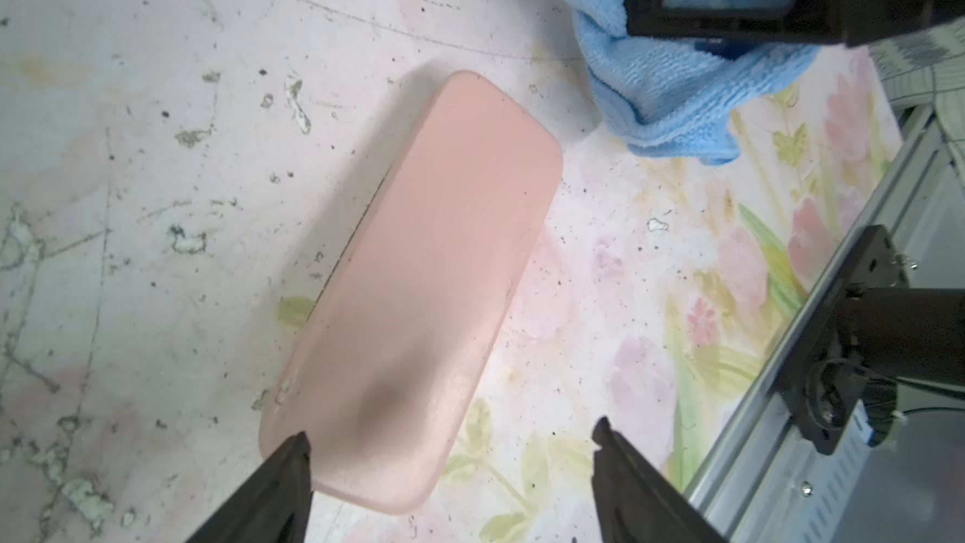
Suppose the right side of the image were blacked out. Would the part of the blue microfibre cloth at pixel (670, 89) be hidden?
yes
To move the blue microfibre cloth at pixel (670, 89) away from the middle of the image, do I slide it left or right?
right
